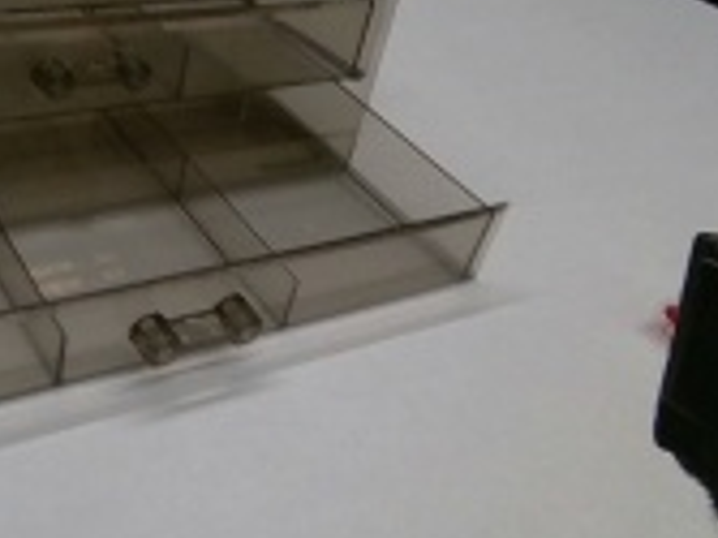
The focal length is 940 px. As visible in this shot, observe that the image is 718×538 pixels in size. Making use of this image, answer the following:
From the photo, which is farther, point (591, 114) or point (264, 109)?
point (591, 114)

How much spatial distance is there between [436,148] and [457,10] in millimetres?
184

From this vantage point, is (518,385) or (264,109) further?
(264,109)

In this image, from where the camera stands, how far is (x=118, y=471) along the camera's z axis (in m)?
0.216

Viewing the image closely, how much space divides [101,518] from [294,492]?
0.048m

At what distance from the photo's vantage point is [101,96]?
27.3 cm

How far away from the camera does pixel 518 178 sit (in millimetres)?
393

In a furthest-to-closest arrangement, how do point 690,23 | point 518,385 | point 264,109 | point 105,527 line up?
1. point 690,23
2. point 264,109
3. point 518,385
4. point 105,527

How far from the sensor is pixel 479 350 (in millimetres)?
293

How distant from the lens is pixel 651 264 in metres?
0.364

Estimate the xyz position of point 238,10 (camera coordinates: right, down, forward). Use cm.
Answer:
(-3.8, -8.1, 29.2)

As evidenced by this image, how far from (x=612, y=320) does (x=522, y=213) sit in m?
0.061

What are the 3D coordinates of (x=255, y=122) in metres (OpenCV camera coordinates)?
(-0.040, -0.056, 0.360)

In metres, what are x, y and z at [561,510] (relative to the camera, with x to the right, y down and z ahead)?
(0.048, 0.060, 0.250)

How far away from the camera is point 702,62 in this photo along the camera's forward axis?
1.863 ft

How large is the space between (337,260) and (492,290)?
0.072m

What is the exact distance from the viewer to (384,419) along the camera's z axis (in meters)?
0.257

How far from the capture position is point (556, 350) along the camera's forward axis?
30.4 centimetres

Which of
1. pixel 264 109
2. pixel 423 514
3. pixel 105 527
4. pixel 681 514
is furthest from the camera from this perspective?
pixel 264 109

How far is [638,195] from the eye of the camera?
1.335 ft

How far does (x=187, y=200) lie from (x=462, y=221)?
0.089 meters

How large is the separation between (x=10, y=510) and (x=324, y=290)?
0.373ft

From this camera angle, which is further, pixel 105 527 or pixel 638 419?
pixel 638 419
